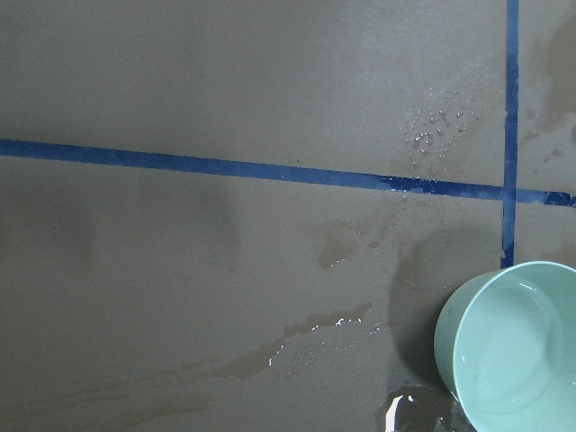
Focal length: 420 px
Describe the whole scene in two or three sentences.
A pale mint-green round container sits at the lower right, partly cut off by the edge of the photo. The gray surface beneath it has two blue lines that cross on the right side. Drops and streaks of water are scattered across the surface.
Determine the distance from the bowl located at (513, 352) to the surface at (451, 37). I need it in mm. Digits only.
229
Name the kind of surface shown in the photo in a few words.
A gray, wet surface with blue lines
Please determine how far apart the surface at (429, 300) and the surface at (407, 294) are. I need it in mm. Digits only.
17
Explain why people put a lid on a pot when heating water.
A lid traps heat and steam, so the water boils sooner.
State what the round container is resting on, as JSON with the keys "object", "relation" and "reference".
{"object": "pale green round container", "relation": "on", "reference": "wet gray surface"}
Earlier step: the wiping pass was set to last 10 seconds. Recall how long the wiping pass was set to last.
10 seconds
